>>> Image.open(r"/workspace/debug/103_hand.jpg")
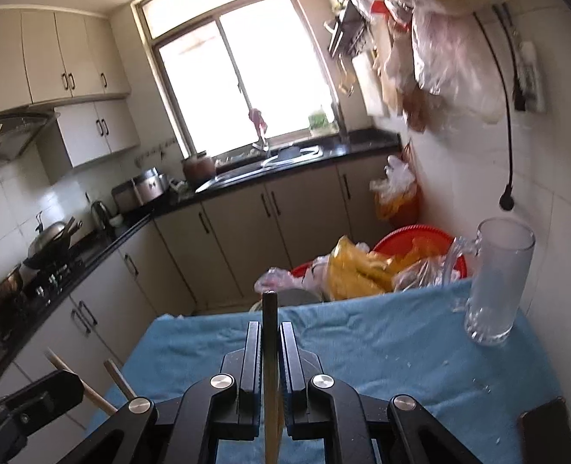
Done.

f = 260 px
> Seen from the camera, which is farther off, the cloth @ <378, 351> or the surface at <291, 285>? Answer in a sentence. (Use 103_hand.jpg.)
It would be the surface at <291, 285>.
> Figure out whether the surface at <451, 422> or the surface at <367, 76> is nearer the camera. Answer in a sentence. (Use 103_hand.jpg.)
The surface at <451, 422> is closest.
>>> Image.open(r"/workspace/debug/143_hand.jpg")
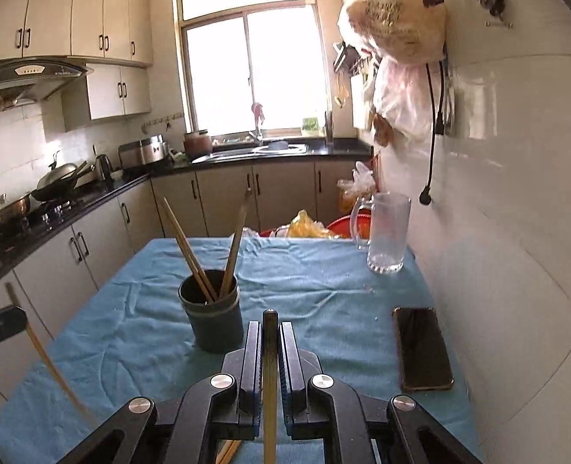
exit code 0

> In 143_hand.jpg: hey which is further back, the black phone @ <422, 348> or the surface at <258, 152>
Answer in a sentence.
I'd go with the surface at <258, 152>.
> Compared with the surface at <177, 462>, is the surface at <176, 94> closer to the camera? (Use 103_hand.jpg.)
no
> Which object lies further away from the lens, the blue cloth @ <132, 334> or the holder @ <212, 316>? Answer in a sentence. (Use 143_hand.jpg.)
The blue cloth sits farther back.
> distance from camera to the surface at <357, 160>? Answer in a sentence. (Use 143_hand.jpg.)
The surface at <357, 160> sits about 1.442 m away.
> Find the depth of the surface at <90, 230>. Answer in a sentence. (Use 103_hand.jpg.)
It's 1.480 m away.
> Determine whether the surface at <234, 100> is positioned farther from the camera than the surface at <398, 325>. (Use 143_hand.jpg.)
yes
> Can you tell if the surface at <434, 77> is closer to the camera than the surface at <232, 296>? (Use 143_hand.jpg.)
no
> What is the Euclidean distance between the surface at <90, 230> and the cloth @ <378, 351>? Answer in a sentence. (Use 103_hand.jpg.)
I get 1.896 m.
